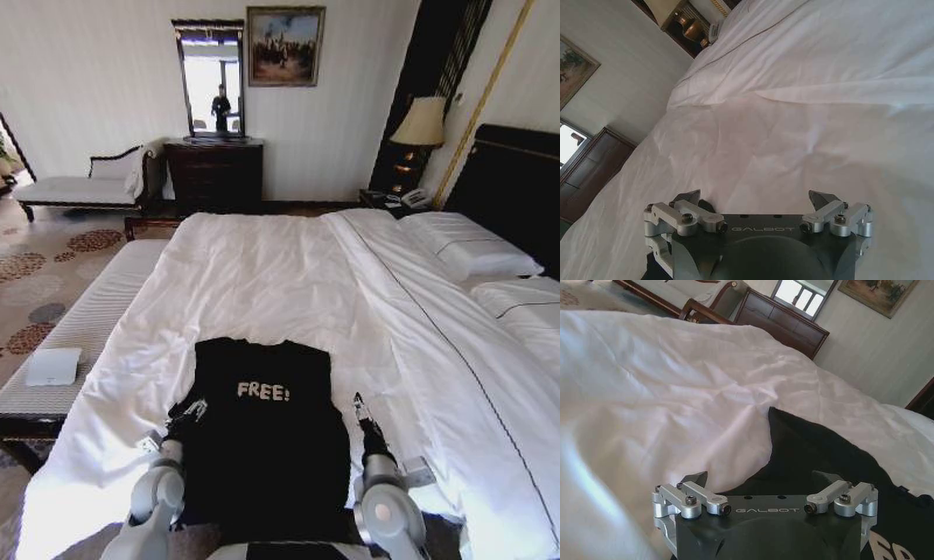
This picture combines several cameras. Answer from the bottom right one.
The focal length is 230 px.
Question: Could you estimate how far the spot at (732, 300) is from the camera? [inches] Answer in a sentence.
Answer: The spot at (732, 300) has a depth from the camera of 112.9 inches.

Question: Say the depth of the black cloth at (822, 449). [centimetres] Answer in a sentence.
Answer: The black cloth at (822, 449) appears at a camera distance of 38.7 centimetres.

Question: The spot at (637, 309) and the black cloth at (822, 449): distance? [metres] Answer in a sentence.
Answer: The segment joining the spot at (637, 309) and the black cloth at (822, 449) has a length of 3.164 metres.

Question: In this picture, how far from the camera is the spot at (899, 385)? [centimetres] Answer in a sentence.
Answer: Measured from the camera, the spot at (899, 385) is 322.5 centimetres away.

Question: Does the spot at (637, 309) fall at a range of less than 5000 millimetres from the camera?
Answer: Yep.

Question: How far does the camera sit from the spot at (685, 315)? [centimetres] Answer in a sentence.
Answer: Relative to the camera, the spot at (685, 315) sits at a depth of 158.6 centimetres.

